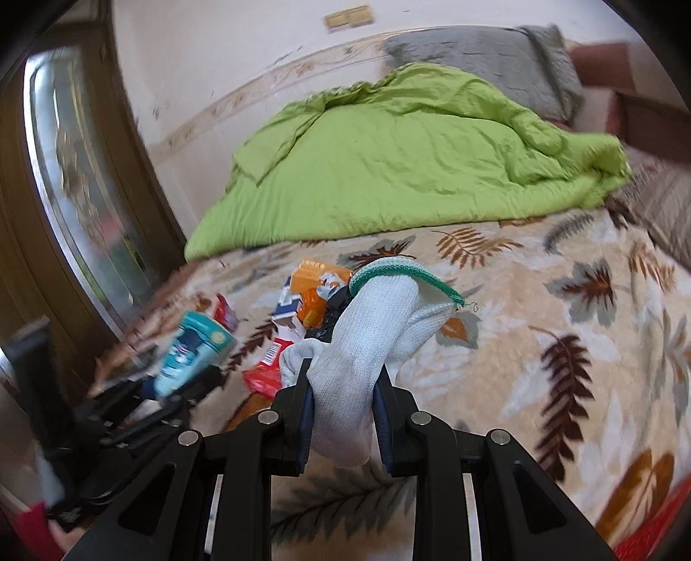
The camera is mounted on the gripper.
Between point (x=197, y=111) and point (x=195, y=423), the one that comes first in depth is point (x=195, y=423).
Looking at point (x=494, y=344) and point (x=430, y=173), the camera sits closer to point (x=494, y=344).
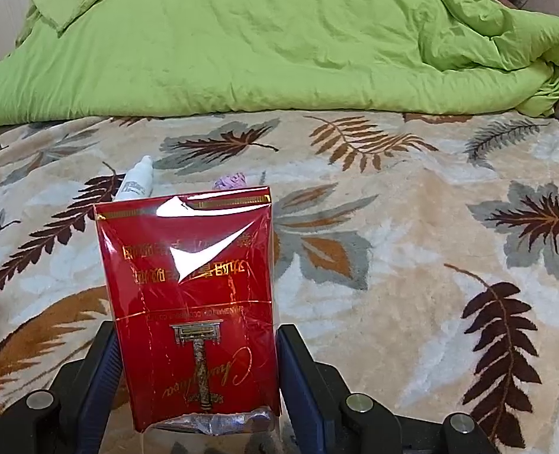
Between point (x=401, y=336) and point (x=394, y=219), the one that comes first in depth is point (x=401, y=336).
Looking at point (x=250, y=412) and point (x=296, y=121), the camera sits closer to point (x=250, y=412).
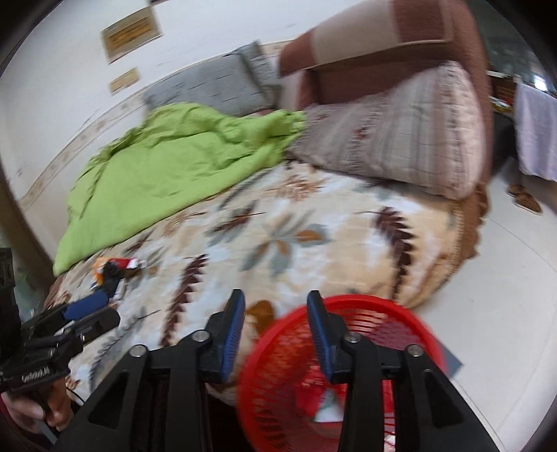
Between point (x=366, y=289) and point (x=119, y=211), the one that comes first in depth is point (x=366, y=289).
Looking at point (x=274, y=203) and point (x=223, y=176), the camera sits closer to point (x=274, y=203).
